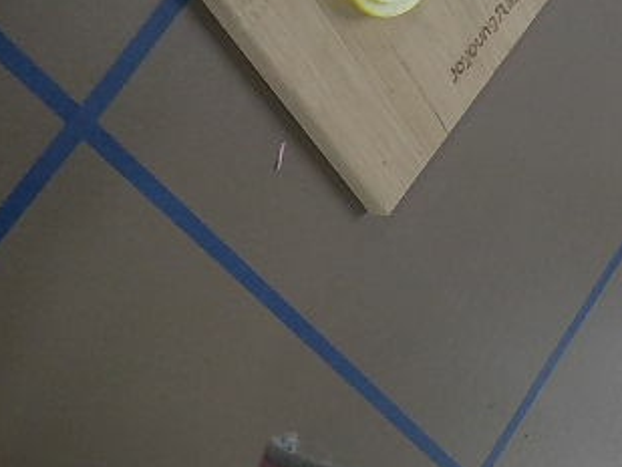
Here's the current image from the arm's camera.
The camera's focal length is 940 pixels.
A string stretched from the spot at pixel column 319, row 357 to the spot at pixel column 196, row 220 would measure 12.0 cm.
From the spot at pixel column 206, row 153 to the spot at pixel column 474, row 21 it is 18.2 cm.
The real-world distance between the spot at pixel column 373, row 315 and the spot at pixel column 590, row 304 is approximately 22.3 cm.
